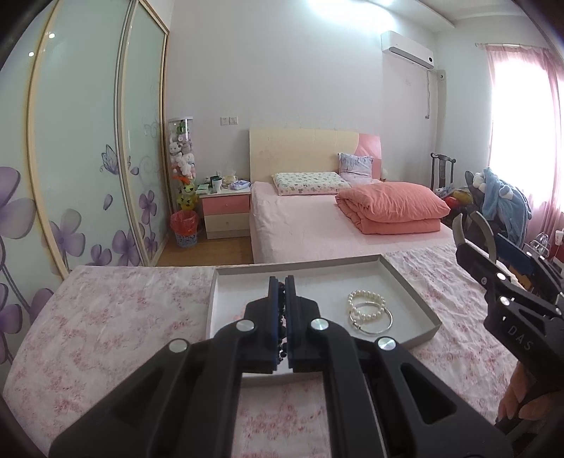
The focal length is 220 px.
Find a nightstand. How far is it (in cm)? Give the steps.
Pixel: (226, 209)
Edge pixels: (224, 188), (227, 237)
Size in the image = √((227 - 224)² + (237 - 188)²) = 49 px
Real size ≈ 46.3 cm
Distance = focal length · real size / size in the image = 220 · 46.3 / 49 = 207.9 cm
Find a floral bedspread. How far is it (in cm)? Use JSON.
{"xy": [108, 319], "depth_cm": 25.7}
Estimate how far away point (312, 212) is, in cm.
149.0
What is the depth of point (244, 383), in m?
0.19
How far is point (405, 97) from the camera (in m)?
2.03
